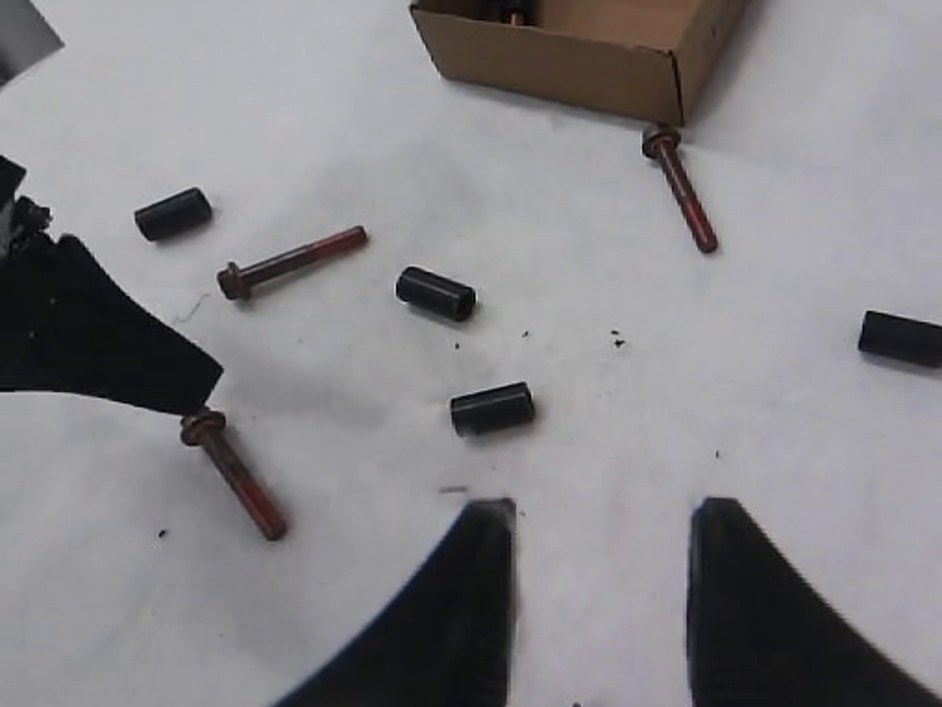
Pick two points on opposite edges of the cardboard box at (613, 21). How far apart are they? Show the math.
True size ≈ 17.3 cm
Opposite edges: (413, 21), (739, 21)
Size in the image = 739 - 413 = 326 px
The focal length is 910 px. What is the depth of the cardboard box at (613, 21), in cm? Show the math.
Distance = focal length · true size / size in the image = 910 · 17.3 / 326 = 48.3 cm
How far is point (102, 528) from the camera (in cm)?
41.1
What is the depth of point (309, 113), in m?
0.519
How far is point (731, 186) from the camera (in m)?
0.447
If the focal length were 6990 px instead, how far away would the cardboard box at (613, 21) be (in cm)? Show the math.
Distance = focal length · true size / size in the image = 6990 · 17.3 / 326 = 370.9 cm
